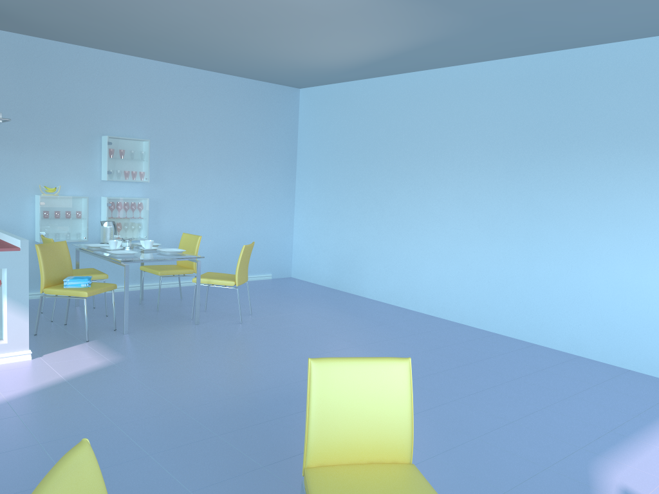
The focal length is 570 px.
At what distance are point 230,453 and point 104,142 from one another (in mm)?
4194

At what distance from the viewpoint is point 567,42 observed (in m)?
4.58

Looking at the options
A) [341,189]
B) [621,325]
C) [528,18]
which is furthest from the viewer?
[341,189]

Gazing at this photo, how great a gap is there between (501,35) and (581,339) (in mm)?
2500

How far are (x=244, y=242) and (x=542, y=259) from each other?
371 centimetres

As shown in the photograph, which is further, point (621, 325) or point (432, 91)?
point (432, 91)

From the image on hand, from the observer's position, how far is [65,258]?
180 inches

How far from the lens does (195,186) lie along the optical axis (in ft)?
21.8

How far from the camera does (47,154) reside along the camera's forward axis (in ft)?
18.2

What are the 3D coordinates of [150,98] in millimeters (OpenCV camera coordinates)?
(-1935, -1609, 6162)

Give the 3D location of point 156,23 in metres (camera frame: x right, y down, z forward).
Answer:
(-1.41, -1.83, 4.67)

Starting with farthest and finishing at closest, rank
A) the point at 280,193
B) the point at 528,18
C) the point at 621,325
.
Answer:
1. the point at 280,193
2. the point at 621,325
3. the point at 528,18

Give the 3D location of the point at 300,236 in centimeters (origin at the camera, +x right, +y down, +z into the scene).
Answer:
(-38, -14, 754)

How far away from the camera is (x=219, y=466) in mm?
2516

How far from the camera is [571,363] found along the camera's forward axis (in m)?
4.38

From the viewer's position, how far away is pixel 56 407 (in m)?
3.05

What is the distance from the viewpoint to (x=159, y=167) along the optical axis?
20.7 feet

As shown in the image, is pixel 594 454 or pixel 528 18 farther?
pixel 528 18

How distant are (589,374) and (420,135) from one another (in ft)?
9.44

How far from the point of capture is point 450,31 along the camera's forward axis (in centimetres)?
444

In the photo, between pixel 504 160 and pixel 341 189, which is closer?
pixel 504 160

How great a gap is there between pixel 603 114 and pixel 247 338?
3353 mm

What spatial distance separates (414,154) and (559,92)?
157 centimetres
